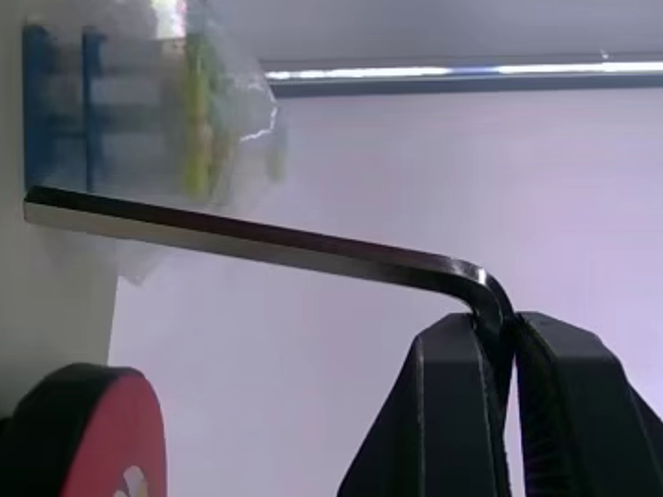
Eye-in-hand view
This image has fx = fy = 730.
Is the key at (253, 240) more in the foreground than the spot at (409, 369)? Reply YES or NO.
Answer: NO.
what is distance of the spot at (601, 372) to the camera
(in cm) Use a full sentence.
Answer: The spot at (601, 372) is at a depth of 7.4 centimeters.
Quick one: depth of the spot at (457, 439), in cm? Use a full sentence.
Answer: Seen from the camera, the spot at (457, 439) lies at a depth of 6.7 centimeters.
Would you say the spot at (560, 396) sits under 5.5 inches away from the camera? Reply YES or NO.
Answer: YES.
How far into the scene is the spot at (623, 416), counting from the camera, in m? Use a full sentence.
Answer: Along the camera's viewing axis, the spot at (623, 416) is 0.068 meters out.
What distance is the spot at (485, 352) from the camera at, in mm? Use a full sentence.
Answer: The distance from the camera to the spot at (485, 352) is 93 millimeters.
